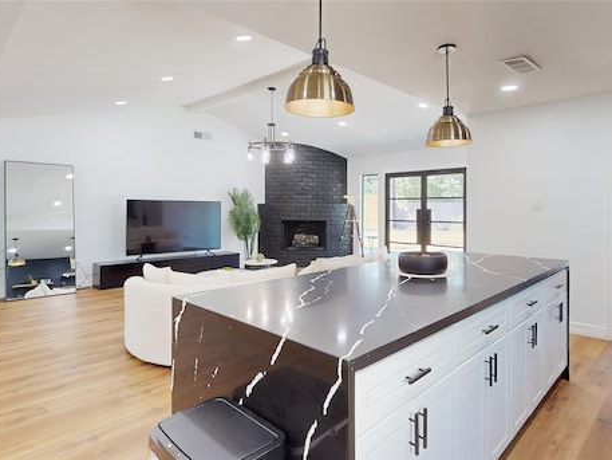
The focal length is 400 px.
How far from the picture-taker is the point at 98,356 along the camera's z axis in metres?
3.61

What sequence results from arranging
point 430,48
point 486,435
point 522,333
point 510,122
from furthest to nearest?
point 510,122
point 430,48
point 522,333
point 486,435

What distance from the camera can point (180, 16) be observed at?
300 cm

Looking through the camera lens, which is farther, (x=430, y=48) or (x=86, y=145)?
(x=86, y=145)

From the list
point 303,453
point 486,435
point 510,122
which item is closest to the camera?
point 303,453

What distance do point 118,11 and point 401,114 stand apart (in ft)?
14.5

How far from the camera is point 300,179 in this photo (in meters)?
8.76

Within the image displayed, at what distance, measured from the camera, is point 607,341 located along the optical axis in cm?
364

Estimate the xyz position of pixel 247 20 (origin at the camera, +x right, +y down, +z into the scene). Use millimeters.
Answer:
(-344, -1248, 2394)

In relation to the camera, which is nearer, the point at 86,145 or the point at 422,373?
the point at 422,373

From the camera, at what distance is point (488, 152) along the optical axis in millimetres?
4502

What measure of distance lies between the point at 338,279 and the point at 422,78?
6.89 ft

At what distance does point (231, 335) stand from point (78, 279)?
627cm

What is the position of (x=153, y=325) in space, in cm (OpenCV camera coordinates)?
(-124, 78, 334)

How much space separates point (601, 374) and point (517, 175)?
221 centimetres

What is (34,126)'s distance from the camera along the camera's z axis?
6303 millimetres

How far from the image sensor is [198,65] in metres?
4.31

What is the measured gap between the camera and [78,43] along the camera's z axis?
327 cm

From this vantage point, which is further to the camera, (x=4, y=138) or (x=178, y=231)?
(x=178, y=231)

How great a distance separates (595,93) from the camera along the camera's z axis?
144 inches

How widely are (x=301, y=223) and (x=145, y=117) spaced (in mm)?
3797

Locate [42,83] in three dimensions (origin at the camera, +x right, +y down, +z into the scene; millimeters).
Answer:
(-2697, -1503, 4280)

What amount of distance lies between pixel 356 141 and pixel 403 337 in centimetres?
706
